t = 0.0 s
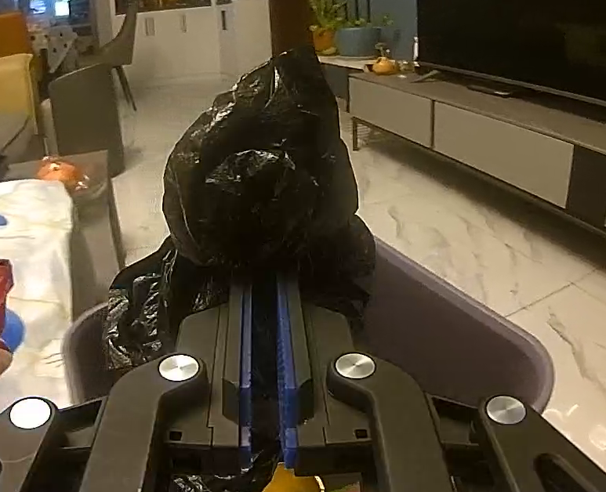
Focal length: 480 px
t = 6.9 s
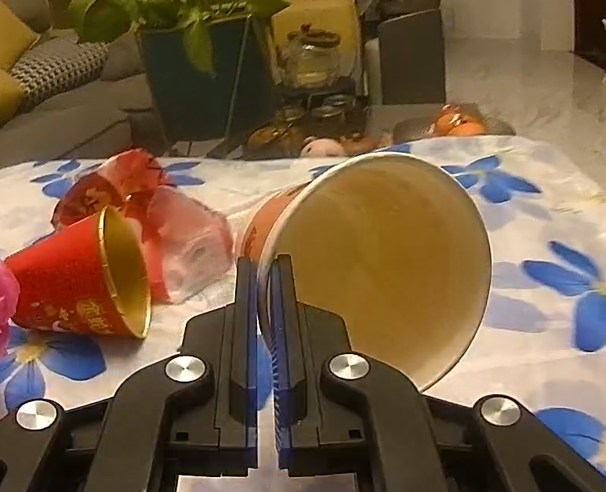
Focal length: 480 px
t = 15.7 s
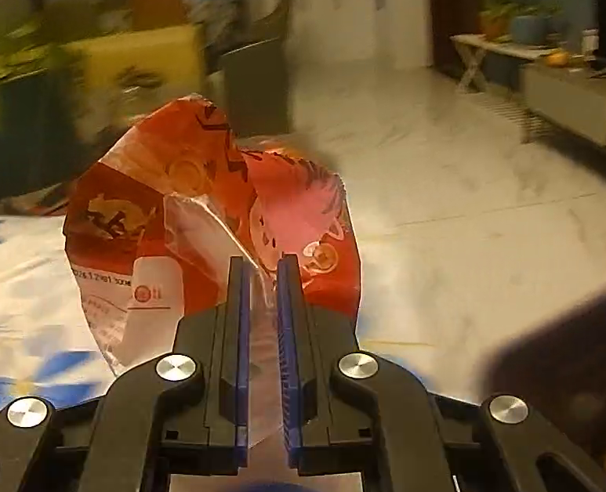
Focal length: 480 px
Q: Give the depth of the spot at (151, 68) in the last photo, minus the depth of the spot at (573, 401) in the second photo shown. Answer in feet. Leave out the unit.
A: 5.7
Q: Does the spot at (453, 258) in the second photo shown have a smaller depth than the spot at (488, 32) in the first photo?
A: Yes.
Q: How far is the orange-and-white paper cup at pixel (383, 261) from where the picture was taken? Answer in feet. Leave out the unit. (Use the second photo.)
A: 0.5
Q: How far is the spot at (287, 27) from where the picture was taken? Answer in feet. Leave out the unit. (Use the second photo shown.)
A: 6.5
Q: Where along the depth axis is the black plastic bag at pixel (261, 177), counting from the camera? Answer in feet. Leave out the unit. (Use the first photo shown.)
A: 0.3
